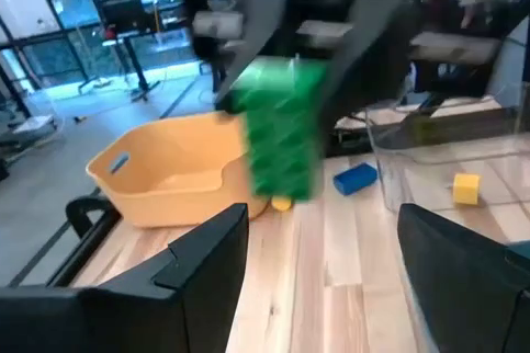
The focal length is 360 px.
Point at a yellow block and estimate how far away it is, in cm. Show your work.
Pixel: (464, 190)
Edge pixels: (464, 203), (467, 174)
Apparent size = √((467 − 464)² + (203 − 174)²) = 29 px
Actual size ≈ 3.9 cm
Depth = focal length × actual size / apparent size = 360 × 3.9 / 29 = 48.4 cm
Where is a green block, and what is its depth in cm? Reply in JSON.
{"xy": [274, 88], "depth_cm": 13.9}
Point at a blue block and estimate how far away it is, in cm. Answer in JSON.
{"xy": [360, 177], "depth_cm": 55.6}
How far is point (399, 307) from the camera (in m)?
0.368
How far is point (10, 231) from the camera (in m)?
2.397
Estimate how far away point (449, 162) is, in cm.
57.5
